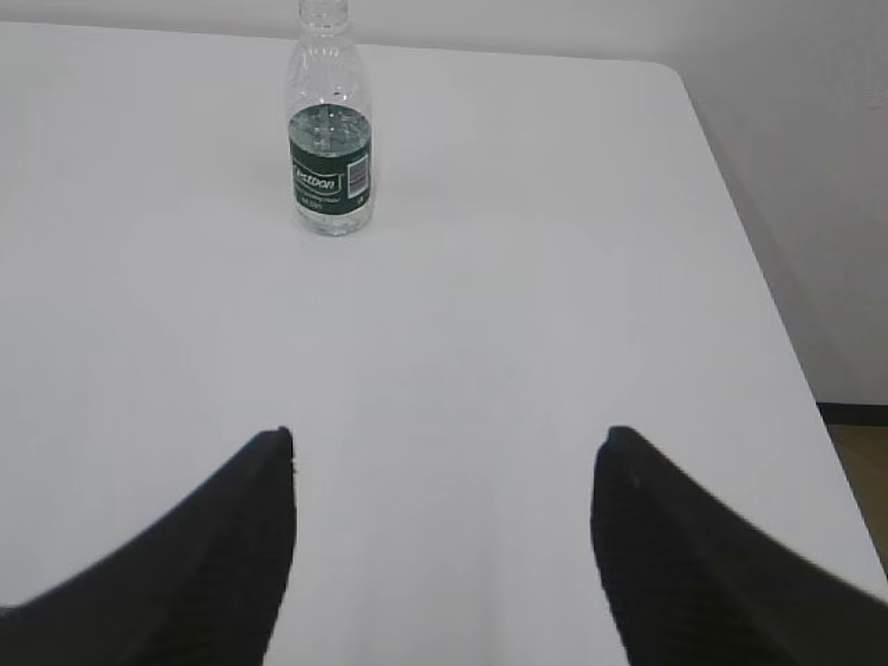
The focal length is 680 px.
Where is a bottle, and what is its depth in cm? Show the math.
Location: (328, 90)
Edge pixels: (288, 118), (369, 117)
Size in the image = sqrt((369 - 288)**2 + (118 - 117)**2) = 81 px
Physical size ~ 5.3 cm
Distance = focal length * physical size / size in the image = 680 * 5.3 / 81 = 44.5 cm
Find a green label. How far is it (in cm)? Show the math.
Location: (330, 186)
Edge pixels: (293, 177), (369, 177)
Size in the image = 369 - 293 = 76 px
Physical size ~ 5.3 cm
Distance = focal length * physical size / size in the image = 680 * 5.3 / 76 = 47.4 cm
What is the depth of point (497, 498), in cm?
39.2
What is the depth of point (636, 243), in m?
0.54
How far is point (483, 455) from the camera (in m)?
0.41
